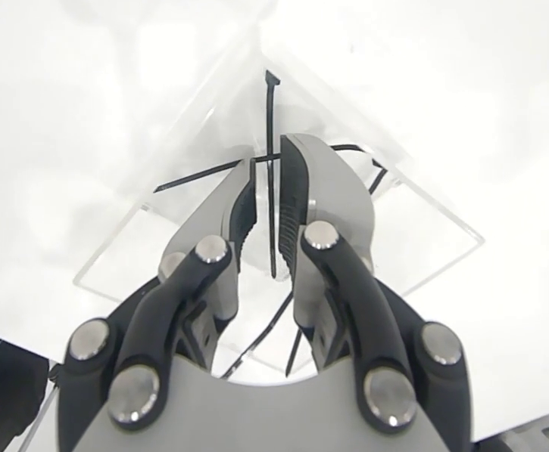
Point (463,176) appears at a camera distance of 14.6 cm.
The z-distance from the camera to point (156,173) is 13.8 cm.
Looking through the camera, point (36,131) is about 12.2 cm away.
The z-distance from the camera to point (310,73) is 11.2 cm.
